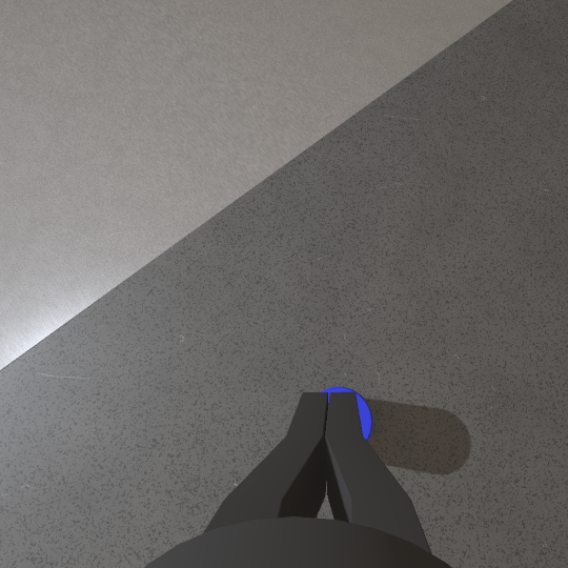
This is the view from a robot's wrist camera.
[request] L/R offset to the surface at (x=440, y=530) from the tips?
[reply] With respect to the gripper tips, the lateral displacement of the surface at (x=440, y=530) is 8 cm right.
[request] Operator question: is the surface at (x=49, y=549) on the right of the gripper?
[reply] no
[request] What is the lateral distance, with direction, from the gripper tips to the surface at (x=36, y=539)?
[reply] The horizontal offset in the image from the tool tip to the surface at (x=36, y=539) is 22 cm left.
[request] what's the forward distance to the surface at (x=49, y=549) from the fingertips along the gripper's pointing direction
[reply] The axial distance from the jaws to the surface at (x=49, y=549) is 11 cm.
